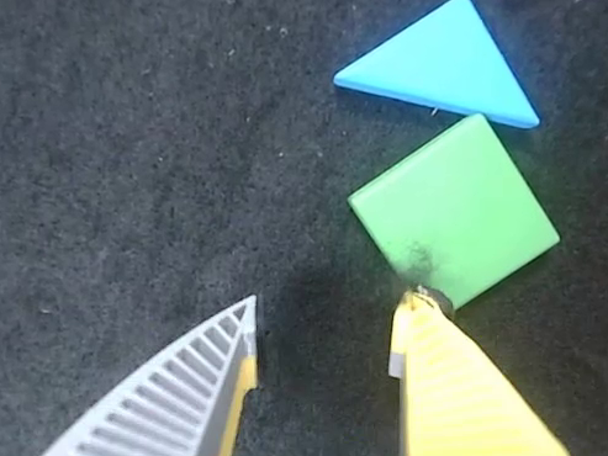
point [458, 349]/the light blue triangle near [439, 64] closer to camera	Point [458, 349]
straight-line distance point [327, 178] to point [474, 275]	0.040 meters
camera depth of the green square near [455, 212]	0.128 meters
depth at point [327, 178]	0.132 meters
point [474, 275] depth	0.129 meters
